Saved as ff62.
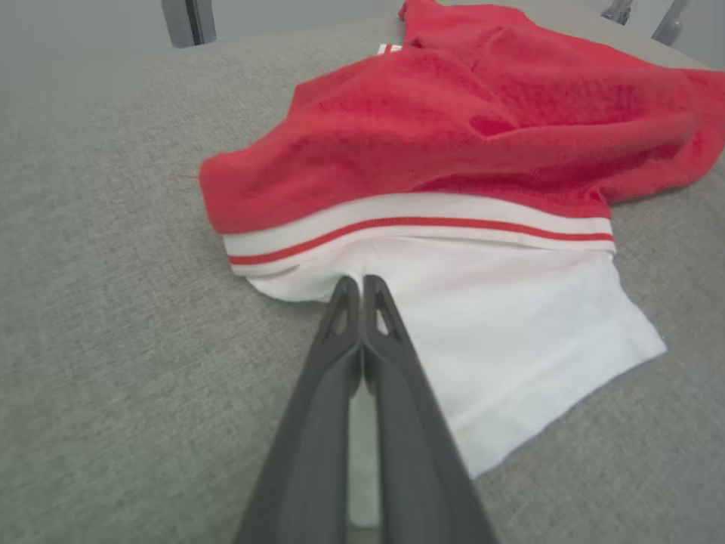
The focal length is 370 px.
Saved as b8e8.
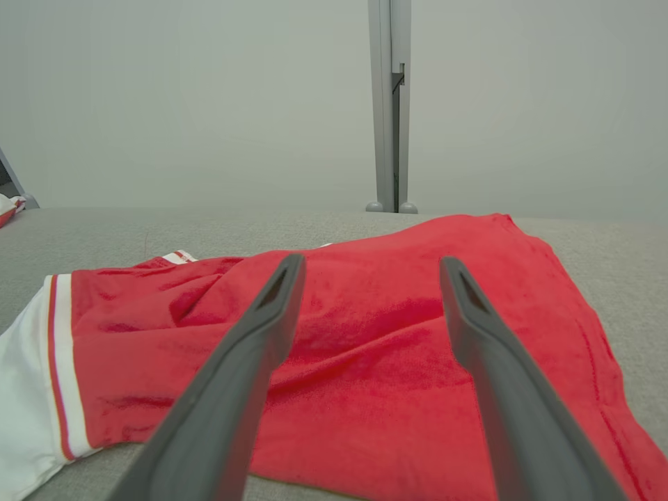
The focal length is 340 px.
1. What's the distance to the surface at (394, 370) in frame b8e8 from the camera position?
193mm
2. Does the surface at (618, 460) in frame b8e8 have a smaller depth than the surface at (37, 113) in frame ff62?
yes
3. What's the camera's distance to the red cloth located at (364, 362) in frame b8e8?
194mm
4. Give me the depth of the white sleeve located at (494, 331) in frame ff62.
134mm
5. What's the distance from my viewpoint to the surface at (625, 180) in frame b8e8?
549mm
